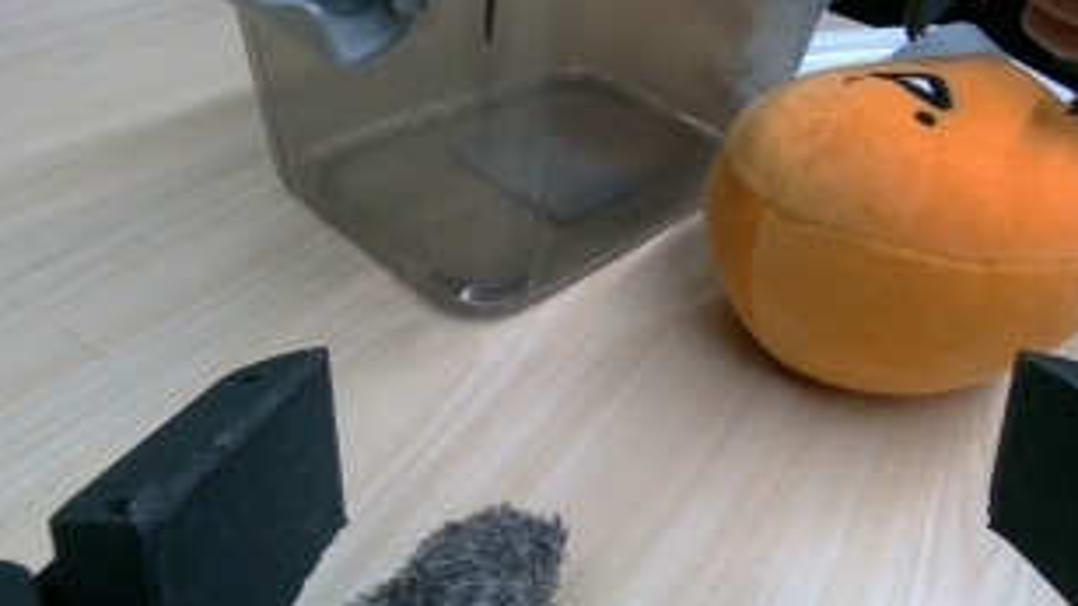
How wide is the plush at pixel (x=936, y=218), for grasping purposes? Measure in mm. I'd put it at 120 millimetres.
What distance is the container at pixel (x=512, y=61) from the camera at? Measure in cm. That's 19.2 centimetres.
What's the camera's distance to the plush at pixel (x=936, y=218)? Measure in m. About 0.203 metres.
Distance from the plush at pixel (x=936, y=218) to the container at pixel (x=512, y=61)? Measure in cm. It comes to 11.9 centimetres.
